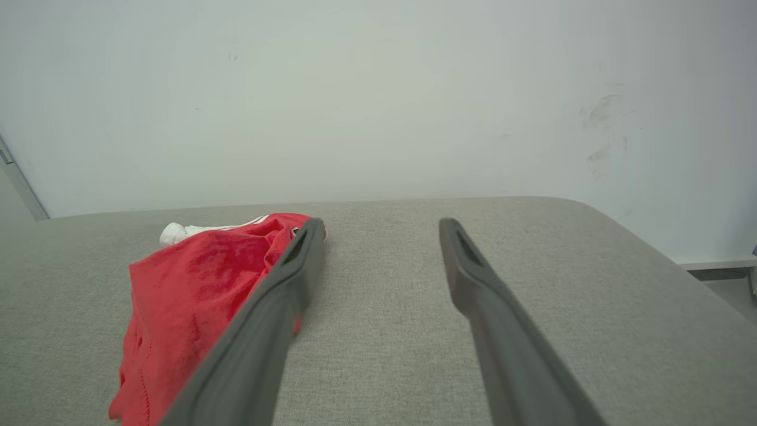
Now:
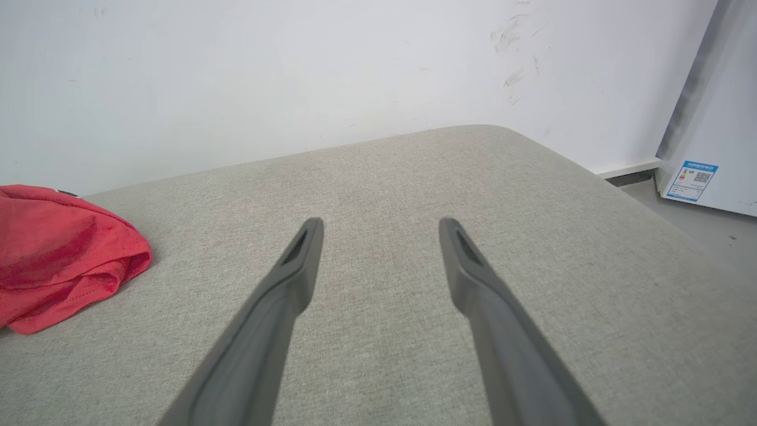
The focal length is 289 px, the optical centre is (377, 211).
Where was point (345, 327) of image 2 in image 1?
[431, 400]
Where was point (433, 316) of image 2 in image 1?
hidden
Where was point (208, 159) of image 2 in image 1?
[292, 190]
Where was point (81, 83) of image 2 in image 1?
[205, 112]
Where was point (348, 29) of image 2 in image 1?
[441, 94]
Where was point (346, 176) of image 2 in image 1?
[428, 235]
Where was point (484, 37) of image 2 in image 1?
[573, 113]
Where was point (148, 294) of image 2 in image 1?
hidden
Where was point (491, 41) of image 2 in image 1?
[579, 117]
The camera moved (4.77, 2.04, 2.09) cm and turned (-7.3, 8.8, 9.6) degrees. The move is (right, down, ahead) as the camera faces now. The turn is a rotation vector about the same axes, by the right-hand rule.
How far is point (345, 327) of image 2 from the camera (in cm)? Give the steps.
Same point in image 1: (431, 400)
Lens distortion: small
Without the rotation = (431, 400) rotated by (7.3, -8.8, -9.6) degrees = (409, 341)
Parallax in x = 409 - 345 = 64 px
Pixels from centre = 409 - 377 = 32 px
Depth = (focal length * move right - pixels from centre * move ahead) / parallax = (289 * 4.77 - 32 * 2.09) / 64 = (1378.53 - 66.88) / 64 = 1311.65 / 64 = 20.5 cm
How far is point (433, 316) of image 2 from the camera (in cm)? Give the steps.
Same point in image 1: hidden, so can't triangulate
Depth by eye ≈ 20.3 cm
